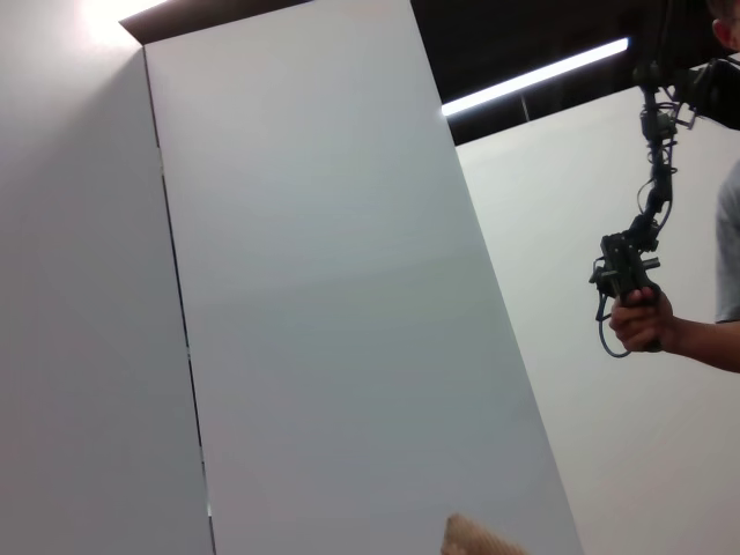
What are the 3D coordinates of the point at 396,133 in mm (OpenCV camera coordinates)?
(46, -203, 970)

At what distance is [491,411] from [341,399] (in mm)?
186

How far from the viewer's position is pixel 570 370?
111.41 inches

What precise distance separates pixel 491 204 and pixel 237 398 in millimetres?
2476

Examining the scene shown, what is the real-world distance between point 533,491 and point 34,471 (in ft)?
1.732

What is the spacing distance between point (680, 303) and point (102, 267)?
2.397 meters

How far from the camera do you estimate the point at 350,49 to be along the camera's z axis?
1020mm

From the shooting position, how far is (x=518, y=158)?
3274mm

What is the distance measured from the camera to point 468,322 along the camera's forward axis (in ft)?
2.896

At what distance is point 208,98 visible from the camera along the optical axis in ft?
3.420

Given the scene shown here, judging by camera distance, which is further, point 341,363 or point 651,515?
point 651,515

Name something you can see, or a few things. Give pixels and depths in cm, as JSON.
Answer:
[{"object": "ceiling strip light", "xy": [538, 75], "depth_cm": 427.2}]

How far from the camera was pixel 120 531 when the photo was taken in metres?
0.731

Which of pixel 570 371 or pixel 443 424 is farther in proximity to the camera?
pixel 570 371

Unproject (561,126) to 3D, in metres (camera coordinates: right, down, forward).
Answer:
(0.920, -0.714, 3.279)

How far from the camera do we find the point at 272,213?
0.974m

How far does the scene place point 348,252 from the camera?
0.938 metres
